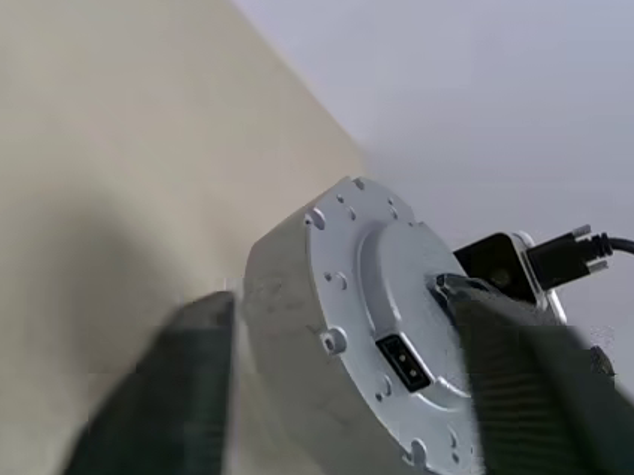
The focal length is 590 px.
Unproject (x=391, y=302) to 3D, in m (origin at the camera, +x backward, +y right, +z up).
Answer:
(-0.159, 0.020, -0.017)

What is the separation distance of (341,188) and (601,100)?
0.649 m

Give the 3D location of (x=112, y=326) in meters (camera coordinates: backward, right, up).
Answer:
(-0.217, -0.077, -0.034)

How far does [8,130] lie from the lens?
222 mm

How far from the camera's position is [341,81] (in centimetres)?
71.0

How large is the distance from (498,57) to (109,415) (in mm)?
710

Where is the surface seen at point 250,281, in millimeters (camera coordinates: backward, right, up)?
(-173, -20, -13)

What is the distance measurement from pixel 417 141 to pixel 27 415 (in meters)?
0.663

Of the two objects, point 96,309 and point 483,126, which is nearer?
point 96,309

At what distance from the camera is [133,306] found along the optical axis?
0.766 ft

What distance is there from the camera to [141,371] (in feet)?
0.243

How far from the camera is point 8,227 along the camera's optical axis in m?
0.196

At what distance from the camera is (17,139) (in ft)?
0.732

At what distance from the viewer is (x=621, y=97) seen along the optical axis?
28.45 inches

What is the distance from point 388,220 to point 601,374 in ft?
0.406

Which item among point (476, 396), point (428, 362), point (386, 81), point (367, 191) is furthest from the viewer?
point (386, 81)

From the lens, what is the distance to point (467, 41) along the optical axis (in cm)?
68.6

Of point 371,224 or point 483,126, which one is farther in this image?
point 483,126

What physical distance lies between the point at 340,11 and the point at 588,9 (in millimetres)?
268

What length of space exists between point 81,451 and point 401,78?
69.4 cm

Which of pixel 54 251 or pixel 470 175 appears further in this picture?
pixel 470 175

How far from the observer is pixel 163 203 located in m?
0.293

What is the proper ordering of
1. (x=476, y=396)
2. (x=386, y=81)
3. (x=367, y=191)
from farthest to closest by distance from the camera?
(x=386, y=81), (x=367, y=191), (x=476, y=396)
